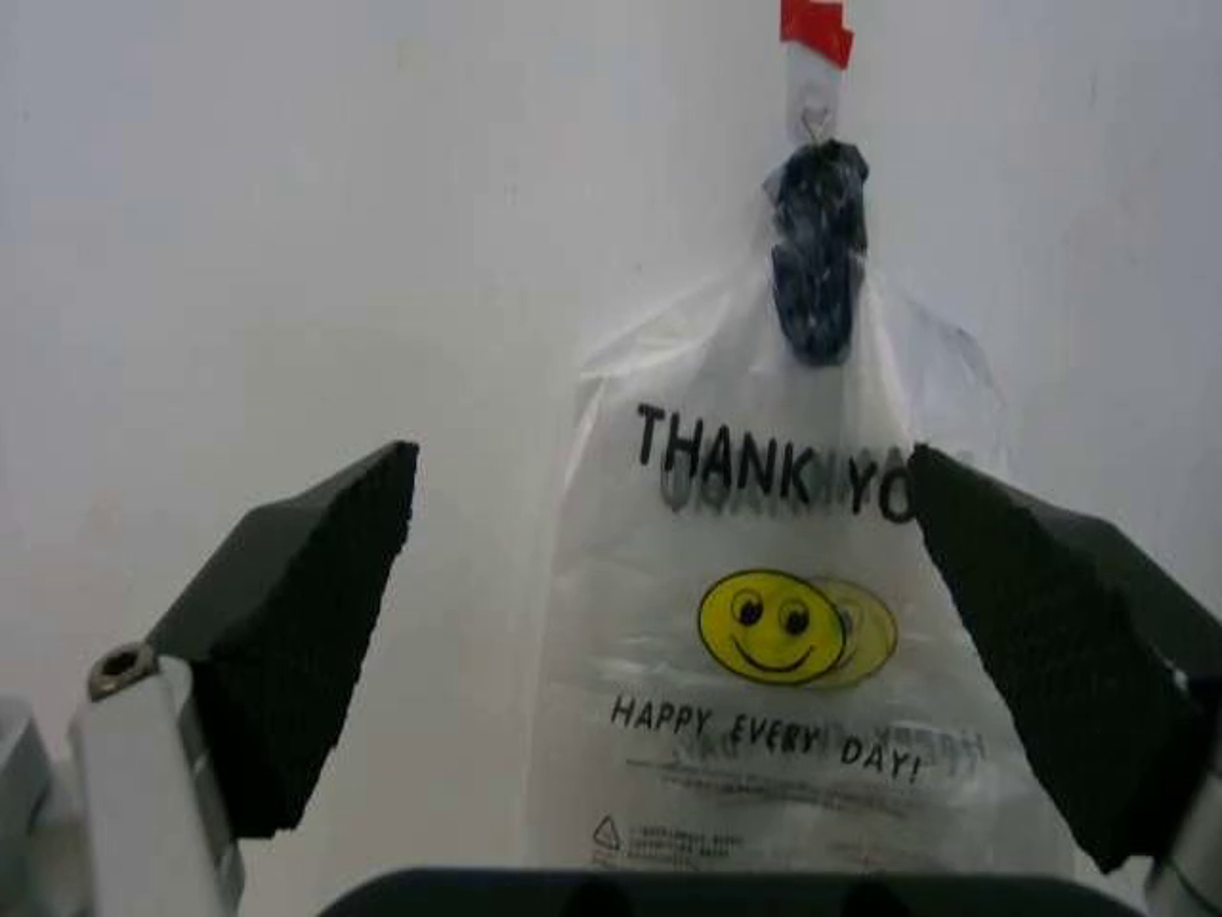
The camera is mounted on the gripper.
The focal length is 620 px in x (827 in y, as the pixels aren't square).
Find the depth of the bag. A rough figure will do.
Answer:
Roughly 44 centimeters.
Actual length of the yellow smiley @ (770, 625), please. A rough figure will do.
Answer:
Roughly 11 centimeters.
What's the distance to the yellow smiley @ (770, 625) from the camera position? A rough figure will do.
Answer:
Roughly 44 centimeters.
